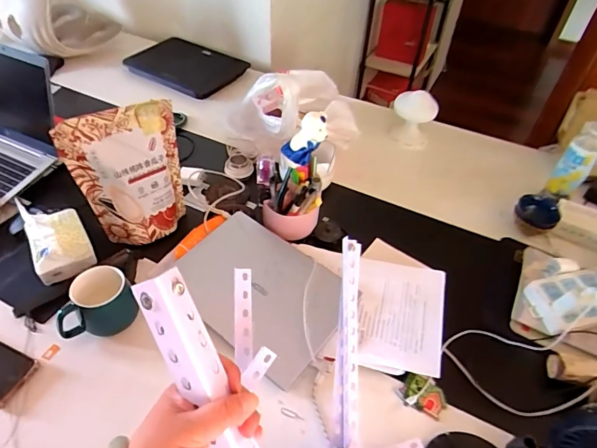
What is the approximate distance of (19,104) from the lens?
1.071m

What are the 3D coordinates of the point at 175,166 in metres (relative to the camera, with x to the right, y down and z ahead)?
(-0.247, -0.115, 0.816)

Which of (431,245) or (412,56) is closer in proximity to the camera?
(431,245)

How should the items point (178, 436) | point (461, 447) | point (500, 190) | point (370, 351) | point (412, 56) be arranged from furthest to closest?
point (412, 56), point (500, 190), point (370, 351), point (461, 447), point (178, 436)

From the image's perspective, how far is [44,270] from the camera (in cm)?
72.4

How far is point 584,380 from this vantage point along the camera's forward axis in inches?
24.95

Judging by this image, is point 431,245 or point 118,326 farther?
point 431,245

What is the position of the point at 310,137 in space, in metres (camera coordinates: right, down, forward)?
(0.021, -0.151, 0.719)

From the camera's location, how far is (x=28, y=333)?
684mm

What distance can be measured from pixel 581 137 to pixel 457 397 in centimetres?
60.7

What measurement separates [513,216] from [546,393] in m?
0.394

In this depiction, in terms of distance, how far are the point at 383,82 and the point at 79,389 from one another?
2.228 meters

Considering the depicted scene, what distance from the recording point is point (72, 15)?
1.506 meters

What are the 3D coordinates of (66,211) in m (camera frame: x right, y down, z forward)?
(-0.465, -0.024, 0.819)

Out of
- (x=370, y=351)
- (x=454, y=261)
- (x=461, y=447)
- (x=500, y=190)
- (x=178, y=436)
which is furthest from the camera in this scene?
(x=500, y=190)

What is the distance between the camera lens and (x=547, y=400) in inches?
25.01

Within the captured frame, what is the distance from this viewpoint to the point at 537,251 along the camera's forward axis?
84.1 cm

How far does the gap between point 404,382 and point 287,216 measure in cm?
36.2

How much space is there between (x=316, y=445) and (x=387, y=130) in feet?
2.816

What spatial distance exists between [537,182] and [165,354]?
112.7cm

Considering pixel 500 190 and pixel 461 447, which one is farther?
pixel 500 190

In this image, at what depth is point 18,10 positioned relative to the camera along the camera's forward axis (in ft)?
4.321

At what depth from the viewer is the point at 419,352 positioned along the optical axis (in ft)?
2.177
